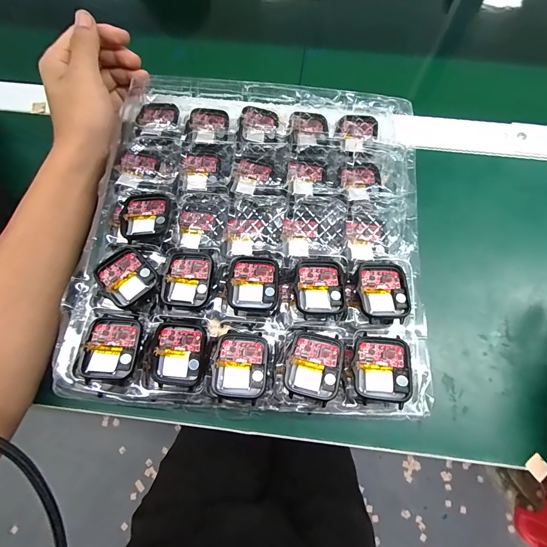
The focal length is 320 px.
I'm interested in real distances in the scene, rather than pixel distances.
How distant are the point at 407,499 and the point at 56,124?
42.97 inches

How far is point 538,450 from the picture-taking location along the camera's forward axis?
259mm

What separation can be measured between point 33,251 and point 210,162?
0.171 m

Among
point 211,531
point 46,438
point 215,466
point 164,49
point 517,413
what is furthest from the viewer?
point 164,49

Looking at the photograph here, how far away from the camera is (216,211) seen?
27.6 centimetres

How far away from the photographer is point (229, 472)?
45.2 cm

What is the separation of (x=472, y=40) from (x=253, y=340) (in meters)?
2.065

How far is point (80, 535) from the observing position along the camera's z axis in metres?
0.778

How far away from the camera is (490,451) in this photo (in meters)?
0.259

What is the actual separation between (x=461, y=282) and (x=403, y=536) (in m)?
0.877

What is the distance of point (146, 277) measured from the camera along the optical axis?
0.246 m

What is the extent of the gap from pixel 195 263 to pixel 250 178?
0.309 feet

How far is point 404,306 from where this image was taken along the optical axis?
0.782 feet

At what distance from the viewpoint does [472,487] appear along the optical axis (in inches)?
34.43

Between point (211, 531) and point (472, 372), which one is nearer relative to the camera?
point (472, 372)

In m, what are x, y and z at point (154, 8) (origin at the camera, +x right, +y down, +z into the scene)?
(-0.334, -0.747, 0.898)

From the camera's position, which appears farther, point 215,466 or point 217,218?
point 215,466

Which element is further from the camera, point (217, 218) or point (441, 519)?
point (441, 519)

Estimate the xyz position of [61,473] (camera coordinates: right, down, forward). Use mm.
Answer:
(-544, 513, 818)

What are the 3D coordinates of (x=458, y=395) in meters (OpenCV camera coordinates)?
(0.158, 0.104, 0.273)

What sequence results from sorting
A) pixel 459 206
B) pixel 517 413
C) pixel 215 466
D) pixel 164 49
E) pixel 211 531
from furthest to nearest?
pixel 164 49 → pixel 215 466 → pixel 211 531 → pixel 459 206 → pixel 517 413

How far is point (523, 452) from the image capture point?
25.8 centimetres

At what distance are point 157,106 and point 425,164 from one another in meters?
0.281
